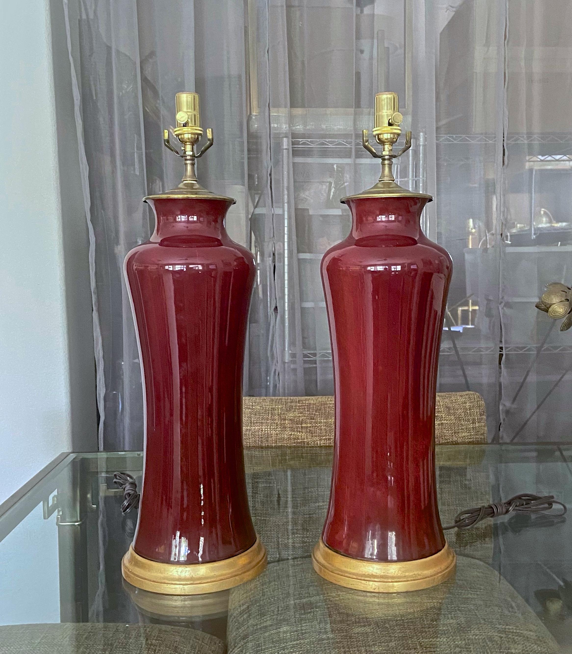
Q: In terms of distance from the camera, does the surface at x=33, y=547 exceed the surface at x=428, y=273? Write 1 for yes and 0 for no.
A: 1
Q: Tell me the distance from the camera to the gold lamp base located at x=382, y=571. In m, please.
A: Looks like 1.30 m.
Q: Depth estimate for the oxblood glazed vase located at x=386, y=381, please. In m, please.
A: I'd estimate 1.28 m.
